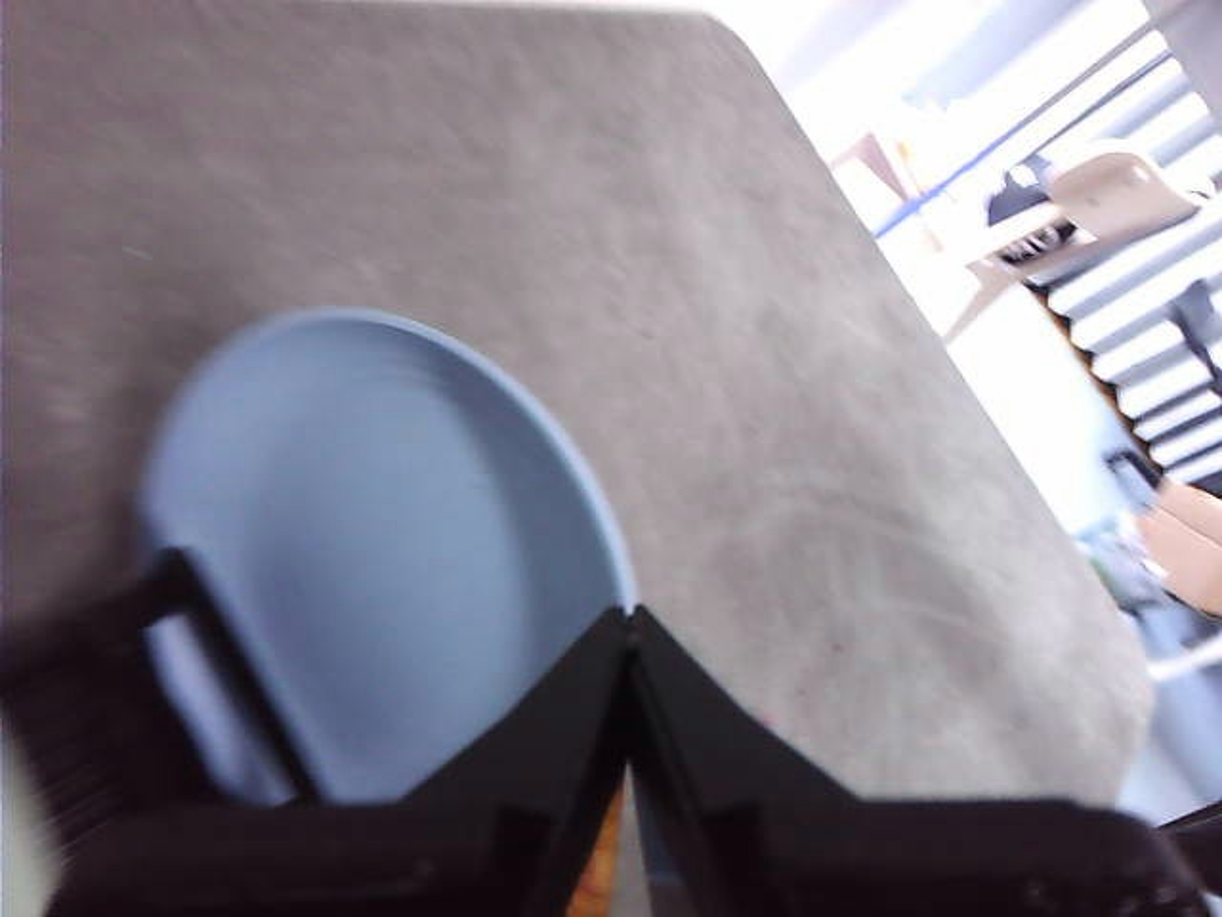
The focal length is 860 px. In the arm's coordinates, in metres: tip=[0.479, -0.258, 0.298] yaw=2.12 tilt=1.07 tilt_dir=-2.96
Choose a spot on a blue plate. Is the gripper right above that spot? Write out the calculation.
Blue plate: at (365, 554)
Spot straight below the gripper: (216, 907)
Error right in the picture ~ 0.006 m
Error up in the picture ~ 0.102 m
Picture right, in the arm's axes = (cos(yaw), sin(yaw)) = (cos(2.12), sin(2.12)) = (-0.522, 0.853)
Picture up, in the arm's axes = (-sin(yaw), cos(yaw)) = (-0.853, -0.522)
Move = error right * picture right + error up * picture up = 0.006 * (-0.522, 0.853) + 0.102 * (-0.853, -0.522) = (-0.090, -0.048) m
Target = tip + move = (0.479, -0.258) + (-0.090, -0.048) = (0.389, -0.306) m
Length of the move = sqrt((-0.090)**2 + (-0.048)**2) = 0.102 m
Lined up (within 0.02 m)? 0.102 >= 0.02, so no
